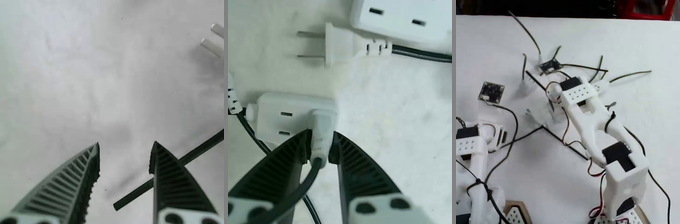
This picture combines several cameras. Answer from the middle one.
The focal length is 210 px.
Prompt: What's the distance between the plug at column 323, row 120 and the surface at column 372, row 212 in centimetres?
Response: Between the plug at column 323, row 120 and the surface at column 372, row 212, the distance is 6.3 centimetres.

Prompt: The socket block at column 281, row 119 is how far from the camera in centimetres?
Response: The socket block at column 281, row 119 lies at roughly 14.0 centimetres from the camera.

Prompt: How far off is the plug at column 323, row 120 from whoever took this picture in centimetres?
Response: In this image, the depth of the plug at column 323, row 120 is roughly 12.6 centimetres.

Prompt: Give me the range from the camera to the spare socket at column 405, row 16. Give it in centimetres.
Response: The z-distance from the camera to the spare socket at column 405, row 16 is 11.3 centimetres.

